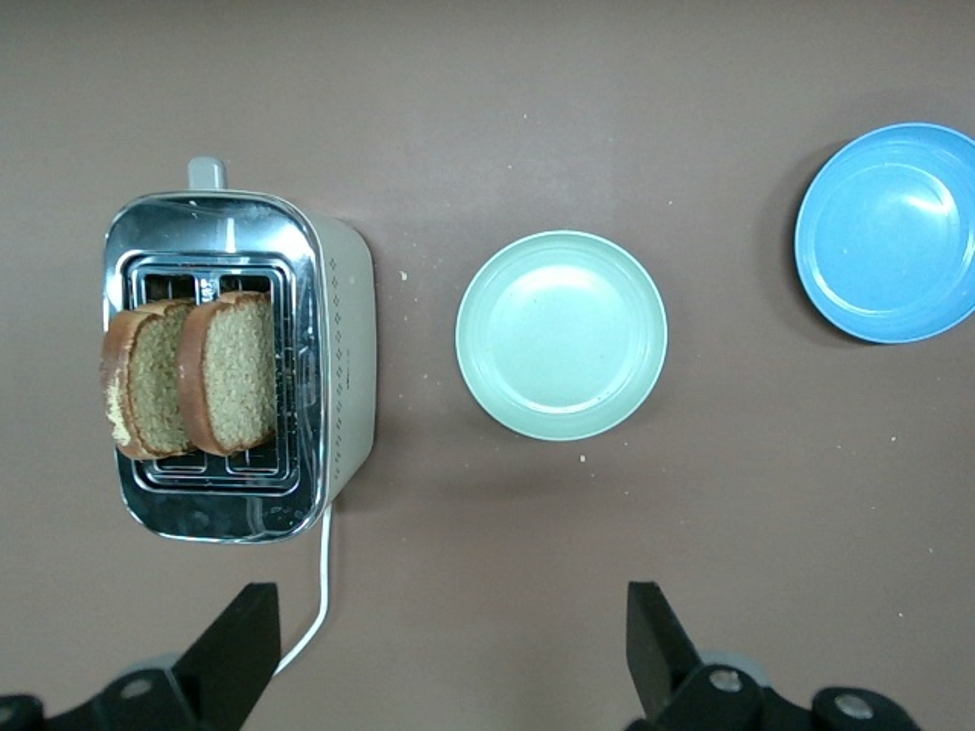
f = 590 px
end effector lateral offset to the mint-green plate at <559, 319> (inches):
right by 2.9
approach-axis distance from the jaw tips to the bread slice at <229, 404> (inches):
8.7
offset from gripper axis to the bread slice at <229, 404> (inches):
left by 6.4, up by 0.9
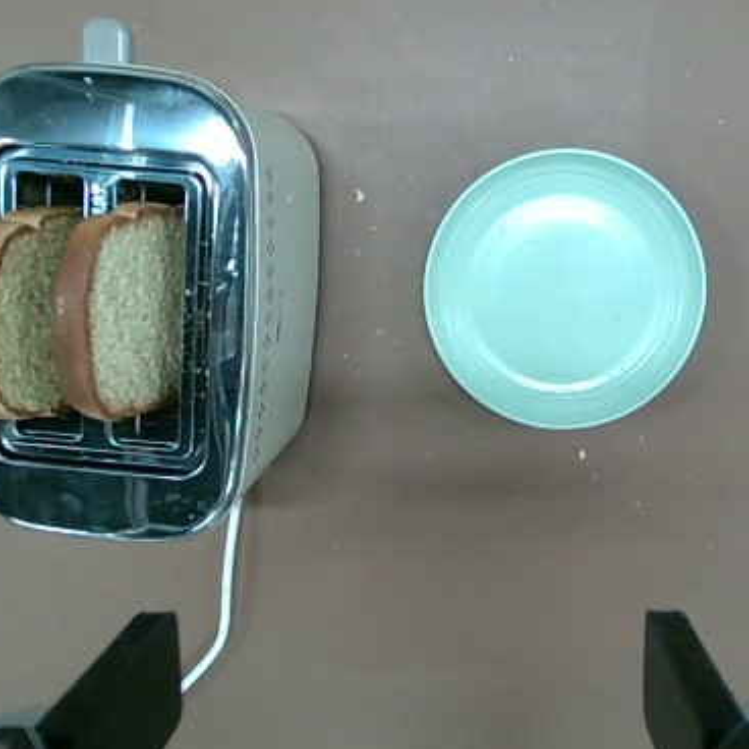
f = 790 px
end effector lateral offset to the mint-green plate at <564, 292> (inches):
right by 3.2
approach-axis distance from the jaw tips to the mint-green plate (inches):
16.4
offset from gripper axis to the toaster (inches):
left by 6.8, up by 5.5
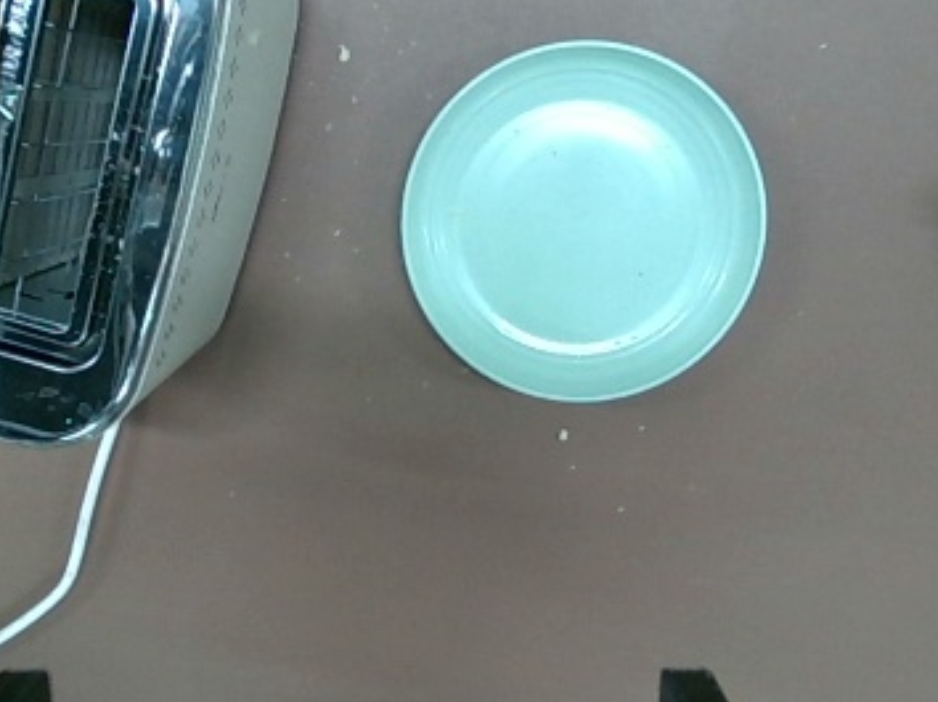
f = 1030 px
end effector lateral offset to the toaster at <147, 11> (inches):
left by 3.8
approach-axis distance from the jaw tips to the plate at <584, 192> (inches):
16.6
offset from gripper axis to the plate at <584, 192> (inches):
right by 3.9, up by 3.4
